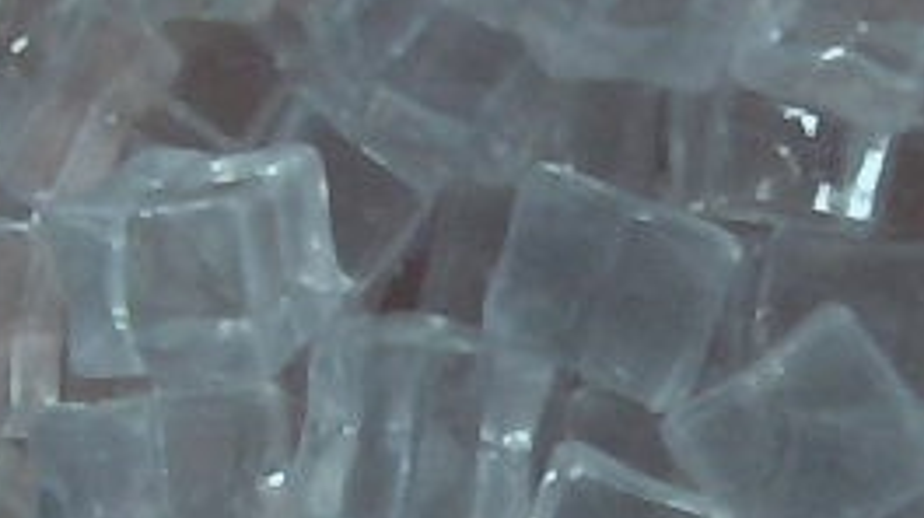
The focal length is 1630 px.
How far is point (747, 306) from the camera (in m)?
0.180
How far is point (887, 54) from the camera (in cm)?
17.5
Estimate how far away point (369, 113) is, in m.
0.173
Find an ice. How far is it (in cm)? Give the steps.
Position in the image: (421, 407)
Edge pixels: (310, 411), (530, 450)
Apparent size = sqrt((530 - 310)**2 + (450 - 411)**2) = 223 px
Real size ~ 2.4 cm
Depth = focal length * real size / apparent size = 1630 * 2.4 / 223 = 17.5 cm
